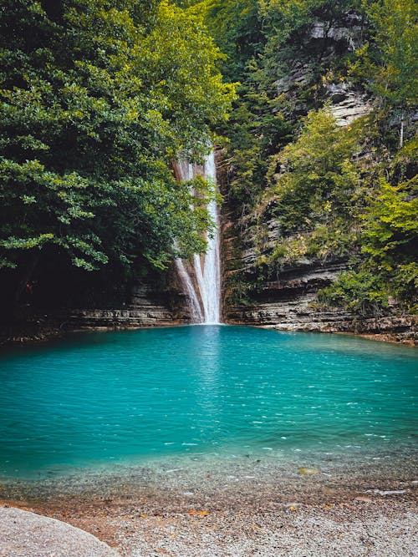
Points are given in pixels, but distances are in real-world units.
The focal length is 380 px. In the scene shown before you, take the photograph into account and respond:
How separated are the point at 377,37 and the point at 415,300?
16607 millimetres

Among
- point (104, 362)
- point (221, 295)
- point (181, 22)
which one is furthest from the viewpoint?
point (221, 295)

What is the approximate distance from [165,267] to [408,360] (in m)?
11.2

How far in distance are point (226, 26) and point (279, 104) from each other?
11.7 metres

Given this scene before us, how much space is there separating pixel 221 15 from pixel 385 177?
23.5m

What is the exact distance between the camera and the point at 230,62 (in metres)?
30.0

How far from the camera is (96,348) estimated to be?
12.8m

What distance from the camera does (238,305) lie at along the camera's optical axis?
69.7 feet

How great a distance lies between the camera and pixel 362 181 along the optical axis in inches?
740

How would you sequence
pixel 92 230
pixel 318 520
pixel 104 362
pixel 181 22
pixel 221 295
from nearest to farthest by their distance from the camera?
pixel 318 520
pixel 104 362
pixel 92 230
pixel 181 22
pixel 221 295

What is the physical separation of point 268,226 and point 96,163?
457 inches

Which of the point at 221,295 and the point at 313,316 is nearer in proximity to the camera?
the point at 313,316

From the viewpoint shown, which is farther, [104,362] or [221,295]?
[221,295]

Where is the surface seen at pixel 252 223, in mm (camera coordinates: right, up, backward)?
(2601, 3333, -22688)

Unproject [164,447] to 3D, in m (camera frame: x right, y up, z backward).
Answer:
(-0.58, -2.21, -4.91)

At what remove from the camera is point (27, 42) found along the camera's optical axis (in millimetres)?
11773

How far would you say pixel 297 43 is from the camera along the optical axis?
26547 millimetres

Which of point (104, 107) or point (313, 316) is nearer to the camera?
point (104, 107)

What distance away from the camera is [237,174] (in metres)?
24.1

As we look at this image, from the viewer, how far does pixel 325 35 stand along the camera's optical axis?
2544 centimetres

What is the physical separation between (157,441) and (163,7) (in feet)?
56.6

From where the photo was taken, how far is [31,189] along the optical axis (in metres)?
10.8

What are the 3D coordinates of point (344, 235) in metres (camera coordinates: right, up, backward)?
(6.46, 2.04, -17.97)
